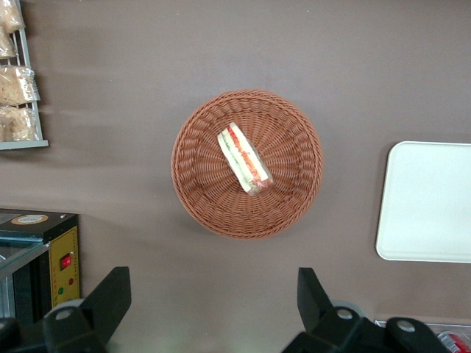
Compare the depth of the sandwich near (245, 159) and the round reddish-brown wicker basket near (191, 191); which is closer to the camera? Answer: the sandwich
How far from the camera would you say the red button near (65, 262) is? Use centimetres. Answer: 58.3 centimetres
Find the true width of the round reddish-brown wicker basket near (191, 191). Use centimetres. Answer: 29.3 centimetres
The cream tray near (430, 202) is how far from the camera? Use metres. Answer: 0.619 metres
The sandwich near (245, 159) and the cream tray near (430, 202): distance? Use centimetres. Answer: 43.3 centimetres
